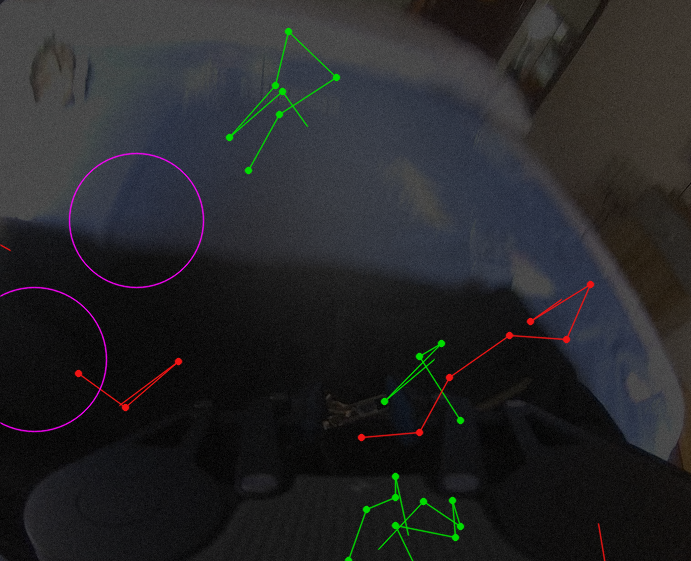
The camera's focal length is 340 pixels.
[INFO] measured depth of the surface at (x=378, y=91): 0.658 m
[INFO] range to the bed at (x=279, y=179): 0.331 m
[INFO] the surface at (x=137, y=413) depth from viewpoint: 0.141 m
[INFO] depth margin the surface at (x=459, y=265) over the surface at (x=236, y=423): 0.255 m
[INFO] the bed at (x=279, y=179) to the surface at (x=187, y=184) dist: 0.094 m
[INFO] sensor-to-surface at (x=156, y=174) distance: 0.275 m
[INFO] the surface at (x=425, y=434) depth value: 0.096 m
